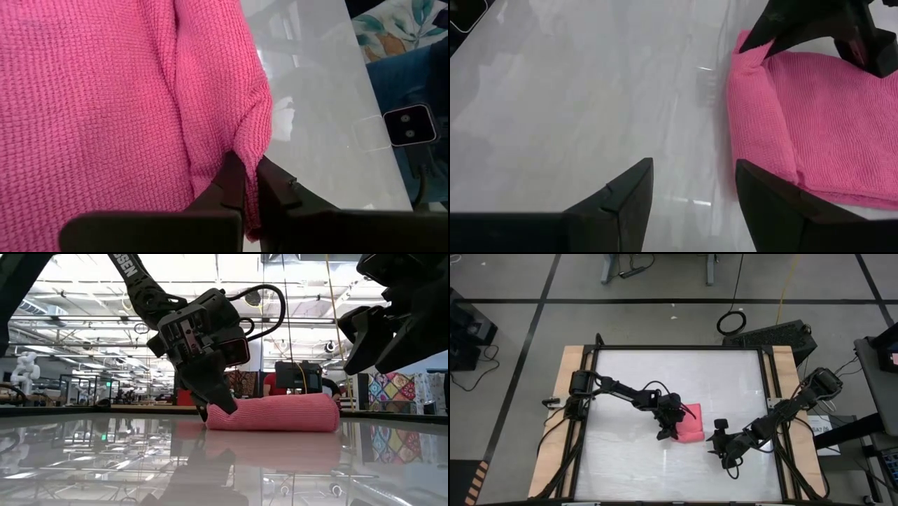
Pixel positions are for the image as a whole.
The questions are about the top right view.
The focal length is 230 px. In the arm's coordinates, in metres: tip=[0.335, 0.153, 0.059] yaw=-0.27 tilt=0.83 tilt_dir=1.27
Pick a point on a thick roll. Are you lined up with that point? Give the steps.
Thick roll: pixel (758, 119)
Going straight down, the gripper lands at: (685, 191)
Gap right in the picture ~ 0.056 m
Gap up in the picture ~ 0.052 m
Picture right, in the arm's axes = (cos(yaw), sin(yaw)) = (cos(-0.27), sin(-0.27)) = (0.964, -0.267)
Picture up, in the arm's axes = (-sin(yaw), cos(yaw)) = (0.267, 0.964)
Move = gap right * picture right + gap up * picture up = 0.056 * (0.964, -0.267) + 0.052 * (0.267, 0.964) = (0.068, 0.035) m
Target = tip + move = (0.335, 0.153) + (0.068, 0.035) = (0.403, 0.188) m
Distance to move = sqrt(0.068**2 + 0.035**2) = 0.076 m
Lined up (within 0.02 m)? 0.076 >= 0.02, so no
